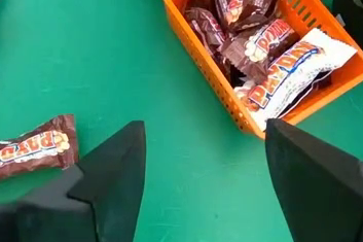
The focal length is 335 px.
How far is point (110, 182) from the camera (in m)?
0.066
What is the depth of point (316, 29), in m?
0.282
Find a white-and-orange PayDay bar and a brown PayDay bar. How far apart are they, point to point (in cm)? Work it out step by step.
White-and-orange PayDay bar: at (295, 68), depth ≈ 25.6 cm
Brown PayDay bar: at (11, 151), depth ≈ 24.0 cm
Gap in the image plane ≈ 21.9 cm
Depth gap = 25.6 - 24.0 = 1.6 cm
Straight-line distance = sqrt(gap in the image plane^2 + depth gap^2) = sqrt(21.9^2 + 1.6^2) = 22.0 cm
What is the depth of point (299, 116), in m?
0.235
